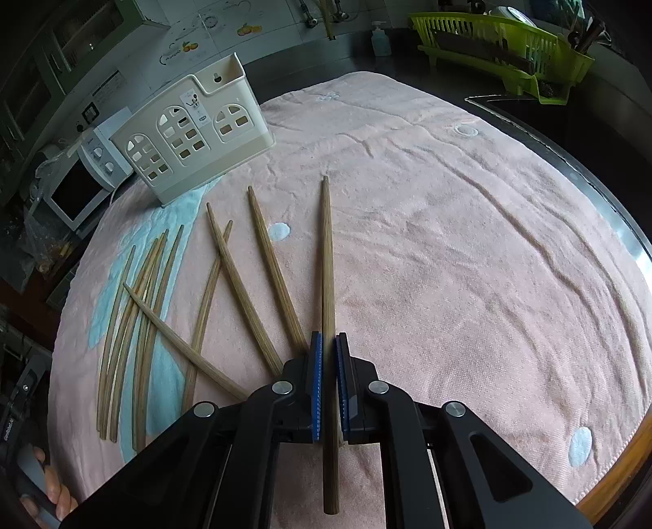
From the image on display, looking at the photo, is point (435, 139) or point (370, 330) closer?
point (370, 330)

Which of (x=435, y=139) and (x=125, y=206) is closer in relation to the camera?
(x=435, y=139)

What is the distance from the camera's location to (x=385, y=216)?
0.173m

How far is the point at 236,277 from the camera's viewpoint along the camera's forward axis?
177mm

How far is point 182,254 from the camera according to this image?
0.735 ft

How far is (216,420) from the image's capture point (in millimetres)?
58

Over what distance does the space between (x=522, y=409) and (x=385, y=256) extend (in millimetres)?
123

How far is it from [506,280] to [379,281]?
0.080 metres

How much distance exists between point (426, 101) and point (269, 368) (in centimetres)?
37.9

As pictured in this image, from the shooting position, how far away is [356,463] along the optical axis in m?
0.097

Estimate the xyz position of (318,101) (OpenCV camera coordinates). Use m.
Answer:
(-0.013, -0.311, 0.365)

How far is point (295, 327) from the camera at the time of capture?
0.144 meters

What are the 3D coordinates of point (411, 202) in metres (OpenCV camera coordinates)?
(0.064, -0.056, 0.174)

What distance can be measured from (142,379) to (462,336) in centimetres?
23.0

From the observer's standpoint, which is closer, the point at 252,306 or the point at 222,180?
the point at 252,306

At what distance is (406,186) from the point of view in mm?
185

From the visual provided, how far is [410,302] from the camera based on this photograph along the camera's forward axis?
0.443 feet

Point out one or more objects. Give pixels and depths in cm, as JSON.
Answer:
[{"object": "loose chopsticks", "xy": [126, 337], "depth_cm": 18.2}, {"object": "pink towel", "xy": [469, 244], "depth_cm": 14.2}, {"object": "single wooden chopstick", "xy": [327, 285], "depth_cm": 15.1}, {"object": "cream utensil holder", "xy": [192, 134], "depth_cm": 24.0}]
